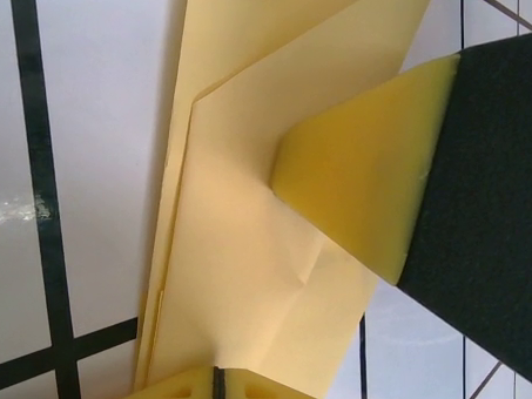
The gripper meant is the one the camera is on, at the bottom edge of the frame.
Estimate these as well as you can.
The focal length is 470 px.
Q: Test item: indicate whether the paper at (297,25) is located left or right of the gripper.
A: Right, that's it.
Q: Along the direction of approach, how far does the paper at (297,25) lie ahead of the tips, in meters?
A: Approx. 0.056 m.
